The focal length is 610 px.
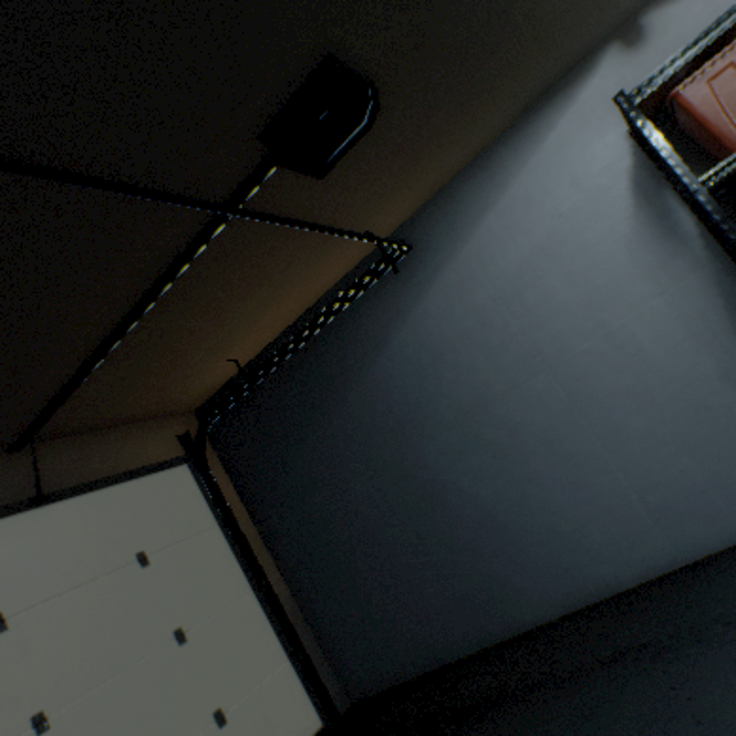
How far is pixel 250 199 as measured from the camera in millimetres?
2643

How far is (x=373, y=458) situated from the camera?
4.05 metres

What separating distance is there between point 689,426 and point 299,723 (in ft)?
9.77

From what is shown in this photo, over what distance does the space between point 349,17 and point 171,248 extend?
3.91 ft

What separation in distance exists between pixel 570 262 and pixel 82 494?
3184mm

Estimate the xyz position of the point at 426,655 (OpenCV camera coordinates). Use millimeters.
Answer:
(375, 1893, 3982)

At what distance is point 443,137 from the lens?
3125 mm

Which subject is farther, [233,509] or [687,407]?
[233,509]

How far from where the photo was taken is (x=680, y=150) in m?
3.06

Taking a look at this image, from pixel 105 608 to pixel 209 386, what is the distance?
169 cm

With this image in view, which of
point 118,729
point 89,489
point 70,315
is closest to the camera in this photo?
point 70,315

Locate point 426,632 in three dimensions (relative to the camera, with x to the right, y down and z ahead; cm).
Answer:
(37, 174, 397)

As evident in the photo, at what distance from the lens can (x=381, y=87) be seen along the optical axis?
247 cm

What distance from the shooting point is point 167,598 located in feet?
12.1

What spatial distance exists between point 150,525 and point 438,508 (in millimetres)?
1870

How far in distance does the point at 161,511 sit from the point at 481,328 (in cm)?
242

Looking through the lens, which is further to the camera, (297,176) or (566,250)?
(566,250)

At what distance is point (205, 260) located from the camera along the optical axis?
2875 millimetres

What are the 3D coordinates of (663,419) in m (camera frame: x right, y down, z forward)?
(1.52, 0.27, 3.20)

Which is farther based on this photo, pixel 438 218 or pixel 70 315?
pixel 438 218

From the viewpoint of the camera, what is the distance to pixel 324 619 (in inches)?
172

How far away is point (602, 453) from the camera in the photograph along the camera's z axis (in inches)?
132

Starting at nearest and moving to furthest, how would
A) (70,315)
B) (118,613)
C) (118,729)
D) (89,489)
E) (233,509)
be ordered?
(70,315)
(118,729)
(118,613)
(89,489)
(233,509)
